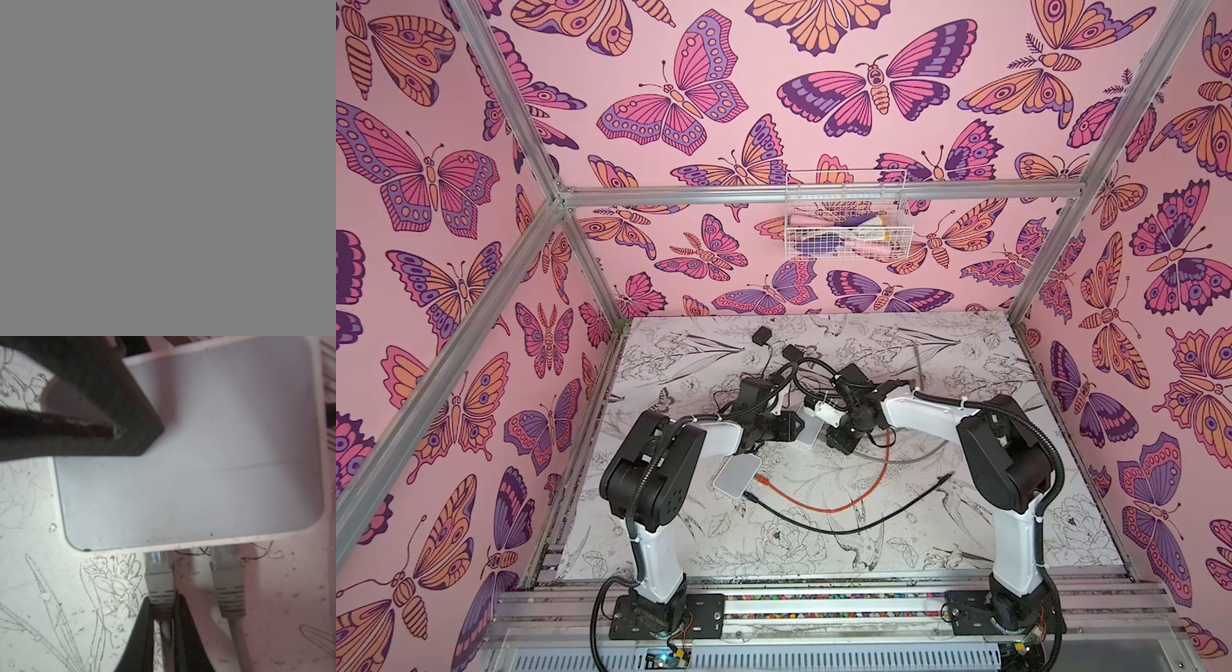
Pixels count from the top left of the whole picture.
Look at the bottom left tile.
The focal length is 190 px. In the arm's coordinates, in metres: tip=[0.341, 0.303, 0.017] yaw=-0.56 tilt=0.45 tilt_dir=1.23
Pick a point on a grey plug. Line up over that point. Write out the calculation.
Grey plug: pixel (159, 579)
Spot straight below the gripper: (160, 607)
Error right in the image ≈ 0.001 m
Error up in the image ≈ 0.017 m
Image right, in the arm's axes = (cos(yaw), sin(yaw)) = (cos(-0.56), sin(-0.56)) = (0.847, -0.531)
Image up, in the arm's axes = (-sin(yaw), cos(yaw)) = (0.531, 0.847)
Move = error right × image right + error up × image up = 0.001 × (0.847, -0.531) + 0.017 × (0.531, 0.847) = (0.010, 0.014) m
Target = tip + move = (0.341, 0.303) + (0.010, 0.014) = (0.351, 0.317) m
Distance to move = √(0.010² + 0.014²) = 0.017 m
Lined up before moving (within 0.02 m)? 0.017 < 0.02, so yes
